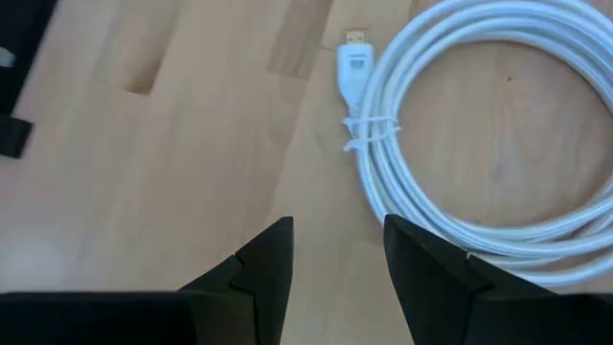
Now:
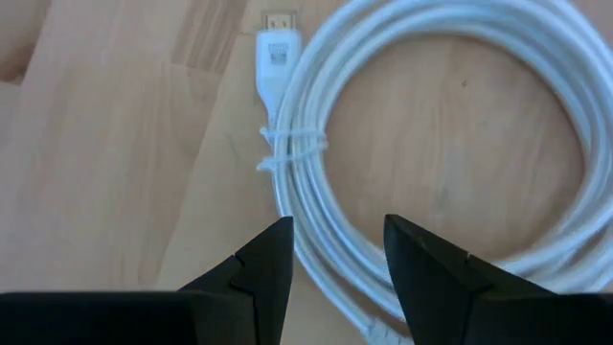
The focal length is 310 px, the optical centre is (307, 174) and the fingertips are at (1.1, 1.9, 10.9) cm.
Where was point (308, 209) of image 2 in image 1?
[388, 182]
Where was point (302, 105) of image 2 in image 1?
[379, 98]
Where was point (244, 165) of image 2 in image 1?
[329, 150]
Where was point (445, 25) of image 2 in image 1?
[492, 33]
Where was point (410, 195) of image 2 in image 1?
[470, 171]
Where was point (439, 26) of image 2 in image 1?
[487, 34]
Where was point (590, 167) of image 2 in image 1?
out of view
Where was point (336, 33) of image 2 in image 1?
[406, 40]
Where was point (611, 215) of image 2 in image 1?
out of view
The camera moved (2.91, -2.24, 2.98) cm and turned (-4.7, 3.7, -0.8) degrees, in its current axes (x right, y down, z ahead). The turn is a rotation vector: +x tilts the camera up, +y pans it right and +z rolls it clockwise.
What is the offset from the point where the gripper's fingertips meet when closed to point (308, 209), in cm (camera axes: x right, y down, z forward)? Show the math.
Match in image 1: (388, 182)
Lens distortion: small
With the camera's turn undone = (388, 182) rotated by (4.7, -3.7, 0.8) degrees = (367, 158)
Parallax in x = 367 - 308 = 59 px
Pixels from centre = 367 - 307 = 60 px
Depth = (focal length × move right - pixels from centre × move ahead) / parallax = (310 × 2.91 - 60 × 2.98) / 59 = (902.1 - 178.8) / 59 = 723.3 / 59 = 12.3 cm
Right of the camera = (x - centre x) × depth / focal length = (308 - 307) × 12.3 / 310 = 0.0 cm
Down from the camera = (y - centre y) × depth / focal length = (209 - 174) × 12.3 / 310 = 1.4 cm
From the fingertips = (right, down, depth) - fingertips = (0.0, 1.4, 12.3) - (1.1, 1.9, 10.9) = (-1.1, -0.5, 1.4) cm
Between the fingers? maybe
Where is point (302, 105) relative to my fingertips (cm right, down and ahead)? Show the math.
Match in image 1: (379, 98)
Lens distortion: small
With the camera's turn undone = (379, 98) rotated by (4.7, -3.7, 0.8) degrees = (361, 73)
Parallax in x = 361 - 302 = 59 px
Pixels from centre = 361 - 307 = 54 px
Depth = (focal length × move right - pixels from centre × move ahead) / parallax = (310 × 2.91 - 54 × 2.98) / 59 = (902.1 - 160.92) / 59 = 741.18 / 59 = 12.6 cm
Right of the camera = (x - centre x) × depth / focal length = (302 - 307) × 12.6 / 310 = -0.2 cm
Down from the camera = (y - centre y) × depth / focal length = (105 - 174) × 12.6 / 310 = -2.8 cm
From the fingertips = (right, down, depth) - fingertips = (-0.2, -2.8, 12.6) - (1.1, 1.9, 10.9) = (-1.3, -4.7, 1.7) cm
Between the fingers? no
